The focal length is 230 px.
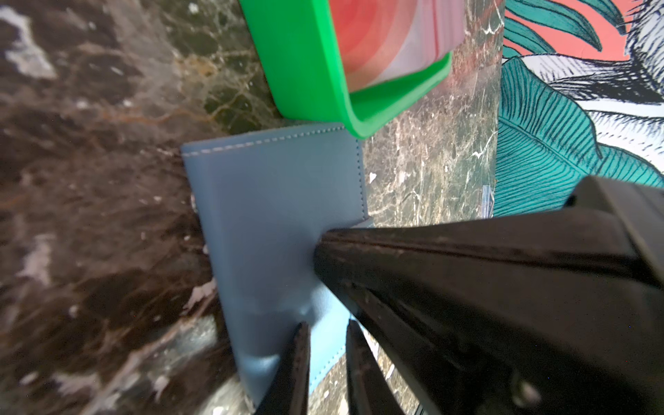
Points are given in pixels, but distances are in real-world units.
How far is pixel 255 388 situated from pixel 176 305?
1.59 inches

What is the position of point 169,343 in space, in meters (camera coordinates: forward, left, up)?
(0.071, 0.048, -0.041)

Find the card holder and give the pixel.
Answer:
[280,223]

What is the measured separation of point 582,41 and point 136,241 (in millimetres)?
667

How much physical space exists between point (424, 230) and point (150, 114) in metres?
0.081

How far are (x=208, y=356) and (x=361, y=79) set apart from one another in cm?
10.4

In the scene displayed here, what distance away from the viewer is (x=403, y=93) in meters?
0.086

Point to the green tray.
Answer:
(305, 71)

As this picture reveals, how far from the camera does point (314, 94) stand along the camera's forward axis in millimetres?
68

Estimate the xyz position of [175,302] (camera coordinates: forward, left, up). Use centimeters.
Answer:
(7.2, 4.6, -2.9)

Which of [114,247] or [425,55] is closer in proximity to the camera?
[114,247]

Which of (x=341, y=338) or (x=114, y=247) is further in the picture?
(x=341, y=338)

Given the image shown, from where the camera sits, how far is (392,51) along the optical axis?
0.076m

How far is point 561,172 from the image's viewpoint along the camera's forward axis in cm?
46.9

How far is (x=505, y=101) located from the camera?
0.497m

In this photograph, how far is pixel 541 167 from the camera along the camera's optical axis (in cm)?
48.9

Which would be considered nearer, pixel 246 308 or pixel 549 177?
pixel 246 308

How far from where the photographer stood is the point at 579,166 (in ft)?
1.478

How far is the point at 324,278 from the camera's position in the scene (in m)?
0.090
